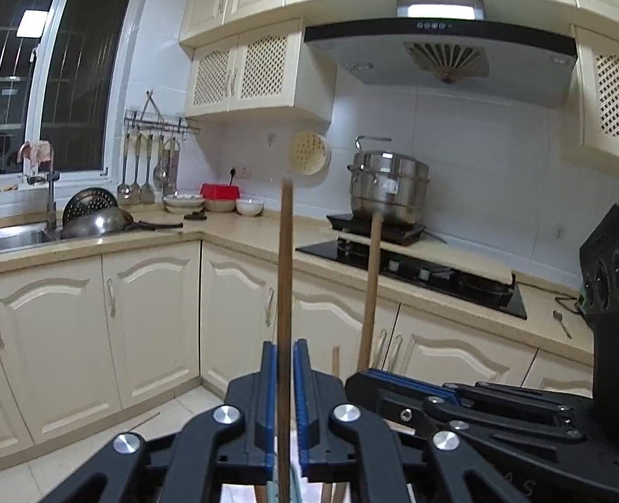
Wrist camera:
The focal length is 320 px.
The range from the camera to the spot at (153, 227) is 110.9 centimeters.
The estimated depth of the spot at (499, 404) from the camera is 12.1 centimeters.
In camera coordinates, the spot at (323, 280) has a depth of 96.9 centimeters.
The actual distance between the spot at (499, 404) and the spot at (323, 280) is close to 84.9 centimeters.
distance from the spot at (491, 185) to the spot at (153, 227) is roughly 135.3 centimeters
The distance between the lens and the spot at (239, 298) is 117.1 centimeters.
